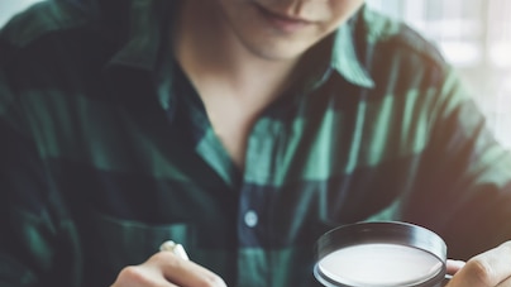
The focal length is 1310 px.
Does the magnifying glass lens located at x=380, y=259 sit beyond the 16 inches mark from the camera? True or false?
true
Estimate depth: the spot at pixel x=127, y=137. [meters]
1.308 meters
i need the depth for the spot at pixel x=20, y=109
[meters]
1.275 meters
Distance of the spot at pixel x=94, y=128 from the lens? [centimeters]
130.5 centimeters
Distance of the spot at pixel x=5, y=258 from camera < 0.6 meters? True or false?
false
